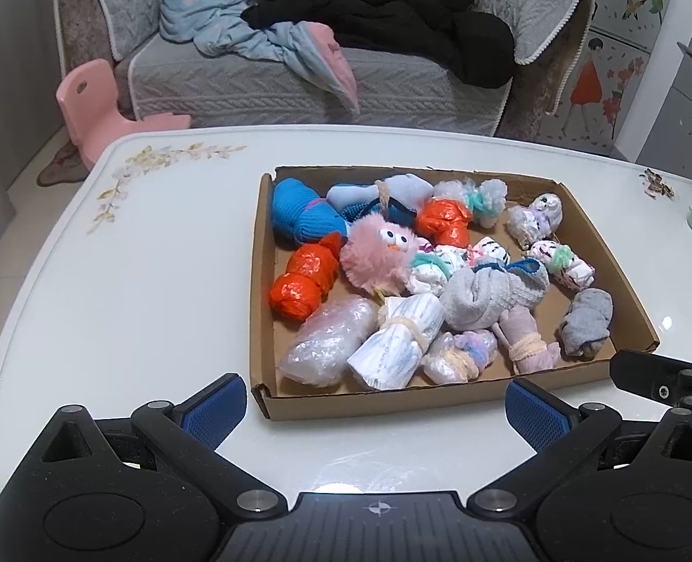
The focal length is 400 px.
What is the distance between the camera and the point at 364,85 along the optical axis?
1047 millimetres

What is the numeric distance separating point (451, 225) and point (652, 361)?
0.244 metres

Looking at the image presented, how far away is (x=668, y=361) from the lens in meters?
0.118

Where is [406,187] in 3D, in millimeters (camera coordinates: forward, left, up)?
(366, -55, 87)

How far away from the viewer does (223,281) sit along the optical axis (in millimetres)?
342

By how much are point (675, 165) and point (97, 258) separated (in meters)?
1.700

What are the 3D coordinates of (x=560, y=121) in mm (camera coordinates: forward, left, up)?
(1363, -843, 648)

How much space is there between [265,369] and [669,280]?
469 millimetres

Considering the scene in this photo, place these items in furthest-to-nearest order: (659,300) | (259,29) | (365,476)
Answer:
(259,29), (659,300), (365,476)

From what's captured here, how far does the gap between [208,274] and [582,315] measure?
0.324 meters

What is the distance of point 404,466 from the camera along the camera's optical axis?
247mm

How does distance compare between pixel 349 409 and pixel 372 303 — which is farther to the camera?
pixel 372 303

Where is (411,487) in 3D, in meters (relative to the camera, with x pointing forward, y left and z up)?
(0.237, -0.040, -0.135)

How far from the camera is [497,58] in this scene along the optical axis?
0.942 metres

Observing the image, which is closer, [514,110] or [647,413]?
[647,413]

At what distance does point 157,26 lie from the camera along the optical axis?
42.48 inches

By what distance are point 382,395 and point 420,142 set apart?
0.384 m

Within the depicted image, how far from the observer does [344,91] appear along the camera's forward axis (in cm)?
100.5

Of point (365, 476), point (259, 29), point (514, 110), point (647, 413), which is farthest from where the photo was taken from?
point (514, 110)

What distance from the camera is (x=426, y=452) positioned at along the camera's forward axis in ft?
0.833

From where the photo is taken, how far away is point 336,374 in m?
0.258

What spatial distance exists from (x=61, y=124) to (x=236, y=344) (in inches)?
78.12

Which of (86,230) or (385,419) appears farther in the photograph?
(86,230)
